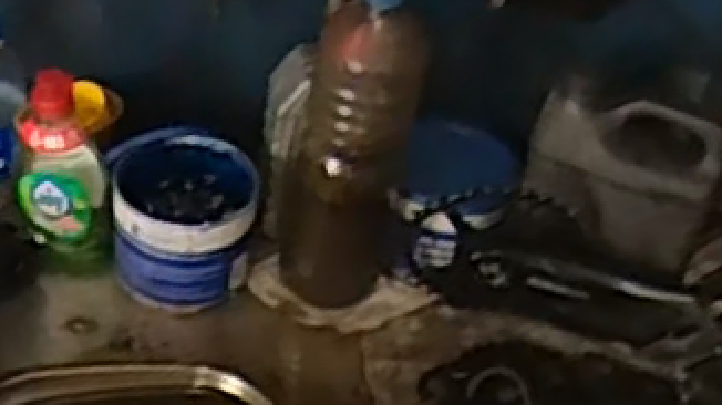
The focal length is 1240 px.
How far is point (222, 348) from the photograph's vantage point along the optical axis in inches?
36.24

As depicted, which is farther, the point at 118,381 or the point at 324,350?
the point at 324,350

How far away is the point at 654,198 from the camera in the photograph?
0.866 metres

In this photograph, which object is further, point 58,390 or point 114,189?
point 114,189

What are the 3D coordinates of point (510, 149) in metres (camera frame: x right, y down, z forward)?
(0.115, -0.041, 0.970)

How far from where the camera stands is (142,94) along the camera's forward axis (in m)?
0.969

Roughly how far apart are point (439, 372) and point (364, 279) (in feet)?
0.311

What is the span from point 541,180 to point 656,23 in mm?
154

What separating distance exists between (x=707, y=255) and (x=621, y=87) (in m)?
0.159

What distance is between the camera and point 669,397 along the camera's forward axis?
0.877 meters

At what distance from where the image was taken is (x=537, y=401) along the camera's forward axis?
0.903 meters

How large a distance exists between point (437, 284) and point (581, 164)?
0.482ft

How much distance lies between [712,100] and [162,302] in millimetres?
443

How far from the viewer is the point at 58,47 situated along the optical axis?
3.146 feet

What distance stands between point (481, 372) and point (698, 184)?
197mm

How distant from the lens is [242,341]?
0.928 metres

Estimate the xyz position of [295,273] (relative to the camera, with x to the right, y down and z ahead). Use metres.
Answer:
(-0.048, 0.052, 0.920)

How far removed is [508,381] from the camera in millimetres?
872

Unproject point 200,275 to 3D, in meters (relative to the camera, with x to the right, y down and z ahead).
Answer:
(-0.115, 0.052, 0.885)

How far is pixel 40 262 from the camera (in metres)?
0.923
